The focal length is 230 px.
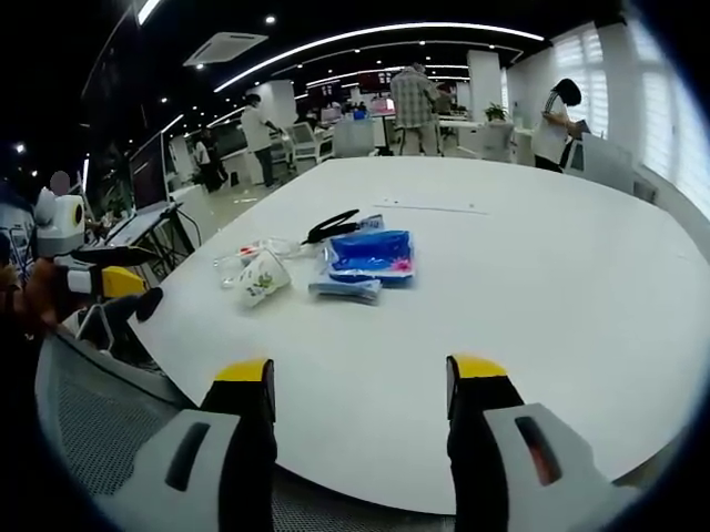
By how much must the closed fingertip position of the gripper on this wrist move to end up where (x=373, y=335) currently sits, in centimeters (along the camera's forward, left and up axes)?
(15.5, -0.7, -3.6)

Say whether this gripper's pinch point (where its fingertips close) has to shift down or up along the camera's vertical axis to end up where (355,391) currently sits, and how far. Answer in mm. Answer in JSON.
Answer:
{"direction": "down", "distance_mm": 83}

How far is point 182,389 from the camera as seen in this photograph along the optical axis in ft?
0.733

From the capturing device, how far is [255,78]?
13.049 feet

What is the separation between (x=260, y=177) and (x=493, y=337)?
4403 mm

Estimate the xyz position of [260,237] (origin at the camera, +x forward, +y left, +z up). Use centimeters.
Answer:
(54.8, 24.6, 6.2)

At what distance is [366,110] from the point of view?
286.2cm

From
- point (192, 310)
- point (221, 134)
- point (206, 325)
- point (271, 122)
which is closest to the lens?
point (206, 325)

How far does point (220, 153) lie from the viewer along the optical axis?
4186 mm

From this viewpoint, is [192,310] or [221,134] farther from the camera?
[221,134]

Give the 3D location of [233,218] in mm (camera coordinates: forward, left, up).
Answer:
(2783, 1675, 583)

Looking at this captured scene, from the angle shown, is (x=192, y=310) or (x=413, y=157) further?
(x=413, y=157)

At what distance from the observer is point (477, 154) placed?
2.123m

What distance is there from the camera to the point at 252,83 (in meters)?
4.122

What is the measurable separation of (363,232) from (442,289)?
18.3 cm

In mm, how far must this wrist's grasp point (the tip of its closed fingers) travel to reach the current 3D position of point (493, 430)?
87

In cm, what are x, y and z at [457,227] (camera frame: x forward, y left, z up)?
(46.1, -20.8, 7.3)

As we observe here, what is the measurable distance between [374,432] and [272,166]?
4020 millimetres

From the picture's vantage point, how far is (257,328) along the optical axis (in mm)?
312

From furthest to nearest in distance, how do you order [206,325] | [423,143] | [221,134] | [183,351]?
[221,134] > [423,143] > [206,325] > [183,351]

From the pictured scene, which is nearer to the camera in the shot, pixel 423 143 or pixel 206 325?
pixel 206 325

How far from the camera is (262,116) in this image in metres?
2.887

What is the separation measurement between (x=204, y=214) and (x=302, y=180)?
57.17 inches

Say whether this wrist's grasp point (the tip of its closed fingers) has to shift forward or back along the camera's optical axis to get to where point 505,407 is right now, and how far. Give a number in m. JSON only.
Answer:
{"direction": "back", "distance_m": 0.072}

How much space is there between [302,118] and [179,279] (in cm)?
305.3

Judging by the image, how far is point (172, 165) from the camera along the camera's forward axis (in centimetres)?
377.2

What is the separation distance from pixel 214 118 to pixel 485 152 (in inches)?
231.88
